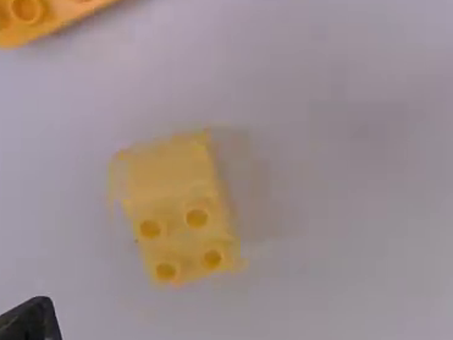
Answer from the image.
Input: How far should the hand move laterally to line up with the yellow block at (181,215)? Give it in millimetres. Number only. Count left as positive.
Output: +38
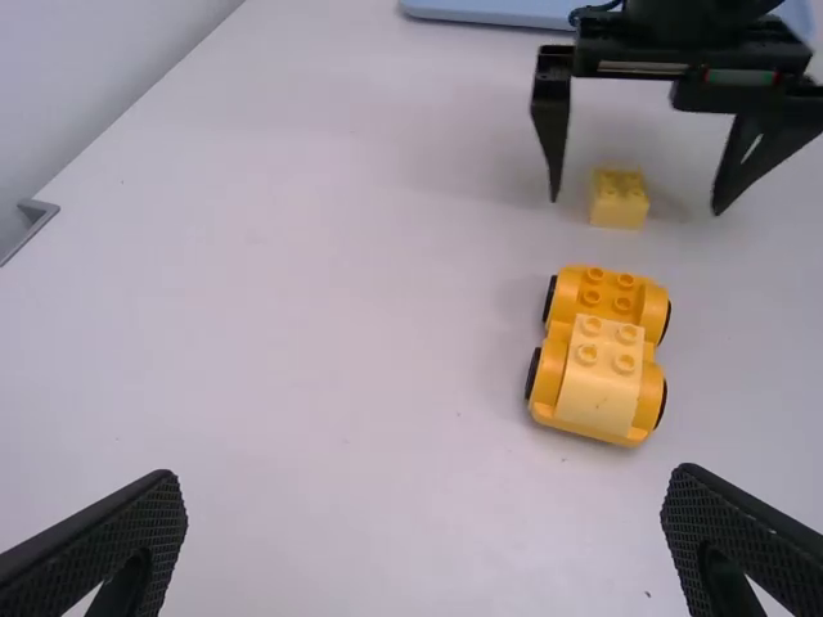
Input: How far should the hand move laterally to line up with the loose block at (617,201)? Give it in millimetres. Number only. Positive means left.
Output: -120
